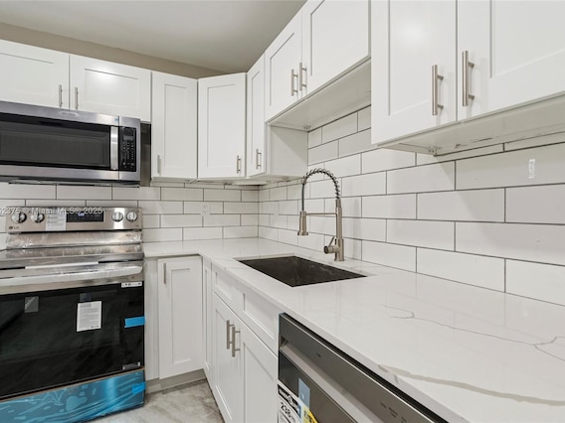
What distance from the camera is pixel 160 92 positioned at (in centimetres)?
216

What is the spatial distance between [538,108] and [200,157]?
79.9 inches

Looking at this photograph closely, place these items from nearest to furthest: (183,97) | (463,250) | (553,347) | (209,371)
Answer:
(553,347)
(463,250)
(209,371)
(183,97)

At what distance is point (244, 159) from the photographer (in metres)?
2.14

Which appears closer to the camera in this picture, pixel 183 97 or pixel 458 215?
pixel 458 215

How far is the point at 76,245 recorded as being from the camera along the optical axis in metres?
2.08

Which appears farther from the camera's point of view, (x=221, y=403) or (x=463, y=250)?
(x=221, y=403)

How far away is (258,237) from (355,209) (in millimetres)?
1377

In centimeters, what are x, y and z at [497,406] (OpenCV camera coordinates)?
(30, 27, 39)

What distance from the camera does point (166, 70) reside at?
256 centimetres

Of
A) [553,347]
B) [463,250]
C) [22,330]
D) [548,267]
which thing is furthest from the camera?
[22,330]

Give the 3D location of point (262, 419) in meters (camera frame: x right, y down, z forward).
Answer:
(-0.07, 0.76, 1.07)

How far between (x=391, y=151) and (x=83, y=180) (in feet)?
6.16

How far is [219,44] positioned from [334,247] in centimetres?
185

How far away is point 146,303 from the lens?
1.88m

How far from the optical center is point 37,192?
2.09 metres

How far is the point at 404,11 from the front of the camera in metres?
0.87

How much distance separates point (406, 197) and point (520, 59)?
27.7 inches

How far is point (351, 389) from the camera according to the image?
0.59m

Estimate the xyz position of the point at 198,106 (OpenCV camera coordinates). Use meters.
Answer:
(-0.64, -0.80, 2.27)

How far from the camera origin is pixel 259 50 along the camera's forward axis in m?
2.37

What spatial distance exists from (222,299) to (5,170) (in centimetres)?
145

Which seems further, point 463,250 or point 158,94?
point 158,94
